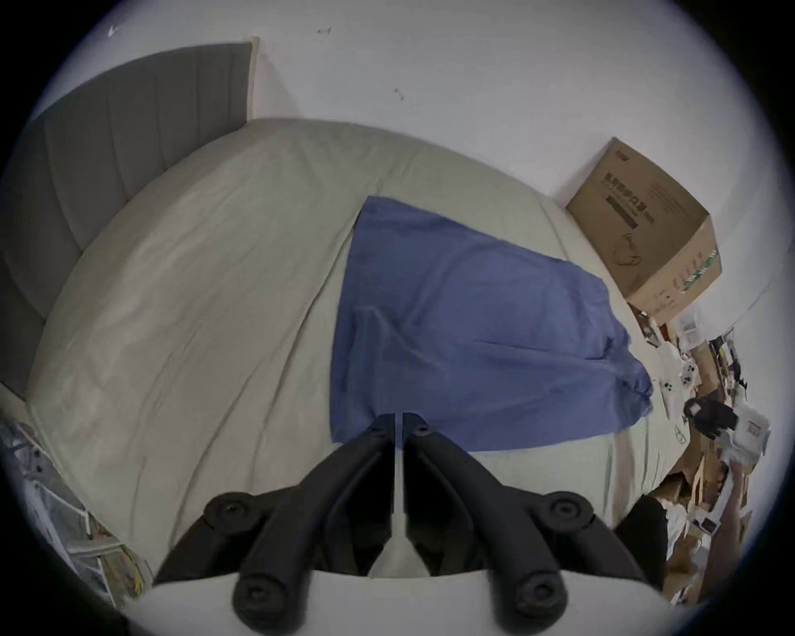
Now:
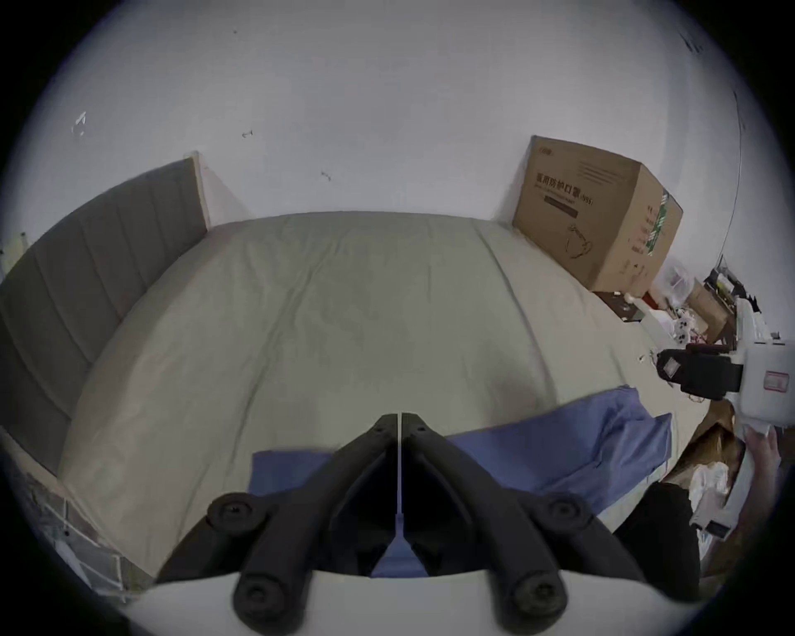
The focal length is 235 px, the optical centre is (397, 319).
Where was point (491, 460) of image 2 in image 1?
[557, 432]
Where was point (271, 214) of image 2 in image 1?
[324, 118]
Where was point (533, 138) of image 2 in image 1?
[613, 140]
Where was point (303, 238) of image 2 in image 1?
[366, 147]
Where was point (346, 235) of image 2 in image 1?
[415, 158]
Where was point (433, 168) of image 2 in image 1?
[512, 126]
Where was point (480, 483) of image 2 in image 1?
on the gripper
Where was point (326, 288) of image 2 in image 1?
[400, 203]
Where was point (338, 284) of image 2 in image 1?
[414, 203]
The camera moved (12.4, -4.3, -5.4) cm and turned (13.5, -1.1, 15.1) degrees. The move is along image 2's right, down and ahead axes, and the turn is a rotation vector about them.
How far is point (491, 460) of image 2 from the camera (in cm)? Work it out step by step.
In image 1: (557, 432)
Lens distortion: too large to triangulate
Depth ~ 24.5 cm
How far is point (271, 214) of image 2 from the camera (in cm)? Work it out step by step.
In image 1: (324, 118)
Lens distortion: too large to triangulate
Depth ~ 88.9 cm
